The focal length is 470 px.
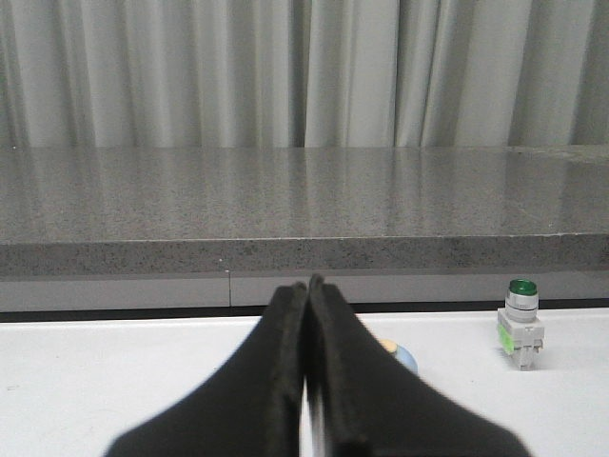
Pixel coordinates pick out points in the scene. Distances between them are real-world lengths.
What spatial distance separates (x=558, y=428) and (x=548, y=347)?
0.398ft

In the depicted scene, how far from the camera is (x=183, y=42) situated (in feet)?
3.471

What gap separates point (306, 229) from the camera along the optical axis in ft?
1.780

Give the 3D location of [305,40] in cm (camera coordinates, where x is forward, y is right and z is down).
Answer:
(105.9, 0.1, -37.7)

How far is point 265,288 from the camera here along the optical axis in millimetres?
539

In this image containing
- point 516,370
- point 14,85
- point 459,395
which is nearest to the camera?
point 459,395

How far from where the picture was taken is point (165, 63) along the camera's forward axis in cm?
104.5

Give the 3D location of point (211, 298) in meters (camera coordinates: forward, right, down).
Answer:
(0.533, -0.107, 0.104)

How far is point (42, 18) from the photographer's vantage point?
103.2cm

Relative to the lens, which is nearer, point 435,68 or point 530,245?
point 530,245

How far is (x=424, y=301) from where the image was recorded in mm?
558

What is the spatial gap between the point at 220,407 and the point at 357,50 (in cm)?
107.3

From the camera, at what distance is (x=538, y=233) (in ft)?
1.728

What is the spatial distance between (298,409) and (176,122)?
1084 millimetres

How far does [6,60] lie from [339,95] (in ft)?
2.468

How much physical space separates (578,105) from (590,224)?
2.336 ft

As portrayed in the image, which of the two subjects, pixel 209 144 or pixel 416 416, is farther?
pixel 209 144

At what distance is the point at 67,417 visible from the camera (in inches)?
15.17

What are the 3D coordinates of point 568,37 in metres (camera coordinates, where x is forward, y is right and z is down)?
(1.108, 0.620, -0.400)

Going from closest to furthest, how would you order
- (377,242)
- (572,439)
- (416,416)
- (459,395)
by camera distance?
(416,416) < (572,439) < (459,395) < (377,242)

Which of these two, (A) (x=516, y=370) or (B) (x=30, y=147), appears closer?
(A) (x=516, y=370)

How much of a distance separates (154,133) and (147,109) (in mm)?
57

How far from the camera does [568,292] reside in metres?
0.551
